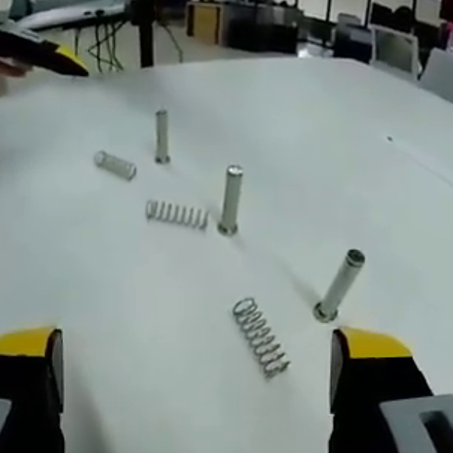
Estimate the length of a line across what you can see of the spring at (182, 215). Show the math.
True size ≈ 5.1 cm
Endpoints: (147, 208), (206, 220)
Apparent size = √((206 − 147)² + (220 − 208)²) = 60 px
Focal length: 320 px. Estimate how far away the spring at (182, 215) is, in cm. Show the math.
Distance = focal length × true size ÷ apparent size = 320 × 5.1 ÷ 60 = 27.2 cm
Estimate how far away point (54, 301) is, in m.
0.192
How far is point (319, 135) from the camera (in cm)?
41.3
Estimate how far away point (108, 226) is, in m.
0.255
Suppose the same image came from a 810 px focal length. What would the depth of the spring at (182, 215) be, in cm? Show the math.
Distance = focal length × true size ÷ apparent size = 810 × 5.1 ÷ 60 = 68.8 cm
